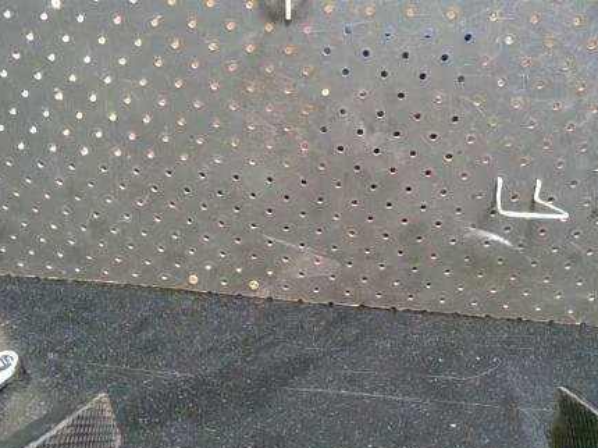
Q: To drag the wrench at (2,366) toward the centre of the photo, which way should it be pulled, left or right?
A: right
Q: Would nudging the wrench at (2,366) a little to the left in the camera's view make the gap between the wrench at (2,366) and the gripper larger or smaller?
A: larger
